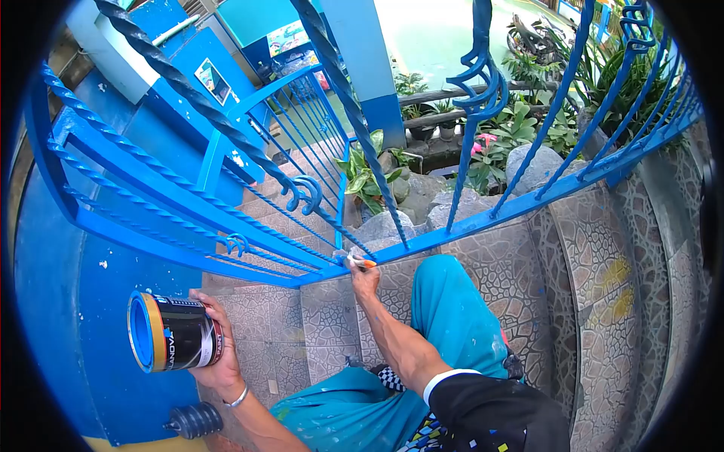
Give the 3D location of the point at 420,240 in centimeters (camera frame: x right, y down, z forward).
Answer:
(15.1, 5.7, 61.4)

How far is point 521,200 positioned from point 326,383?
65.8 centimetres

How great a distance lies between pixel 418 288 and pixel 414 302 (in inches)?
1.50

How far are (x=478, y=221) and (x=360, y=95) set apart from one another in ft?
5.45

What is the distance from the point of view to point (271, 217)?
1877 millimetres

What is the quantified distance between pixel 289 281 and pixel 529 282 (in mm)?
939

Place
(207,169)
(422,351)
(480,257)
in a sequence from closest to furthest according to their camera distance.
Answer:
(422,351), (207,169), (480,257)

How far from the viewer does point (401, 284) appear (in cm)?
78.7

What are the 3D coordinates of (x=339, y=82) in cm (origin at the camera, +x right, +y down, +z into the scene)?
(-42.9, -233.5, 345.7)

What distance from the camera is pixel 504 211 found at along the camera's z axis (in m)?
0.48

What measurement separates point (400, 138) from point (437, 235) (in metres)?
1.85

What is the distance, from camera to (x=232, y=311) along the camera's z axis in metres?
1.31

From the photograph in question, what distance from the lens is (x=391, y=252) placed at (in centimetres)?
68.2

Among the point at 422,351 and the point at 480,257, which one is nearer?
the point at 422,351

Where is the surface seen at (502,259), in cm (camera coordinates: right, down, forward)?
(40.8, 12.2, 59.4)

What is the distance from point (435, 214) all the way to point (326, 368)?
81.6 cm

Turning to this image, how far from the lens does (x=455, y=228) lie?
557 mm

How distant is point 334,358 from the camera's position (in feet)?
2.94

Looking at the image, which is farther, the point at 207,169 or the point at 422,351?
the point at 207,169

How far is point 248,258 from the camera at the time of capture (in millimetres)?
1568

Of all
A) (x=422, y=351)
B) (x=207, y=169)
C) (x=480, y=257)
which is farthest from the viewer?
(x=480, y=257)

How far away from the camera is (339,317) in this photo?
0.95 m
